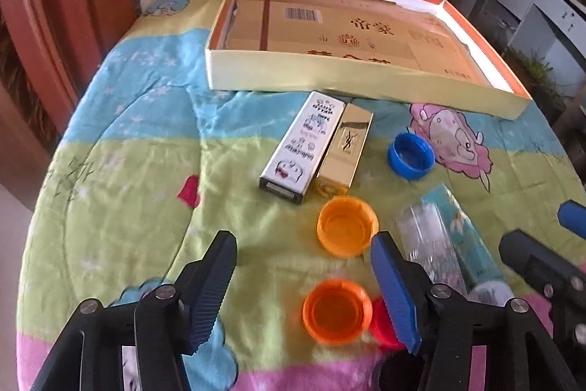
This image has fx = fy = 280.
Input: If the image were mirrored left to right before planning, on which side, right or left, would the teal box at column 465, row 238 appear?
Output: left
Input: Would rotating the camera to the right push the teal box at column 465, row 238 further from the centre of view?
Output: no
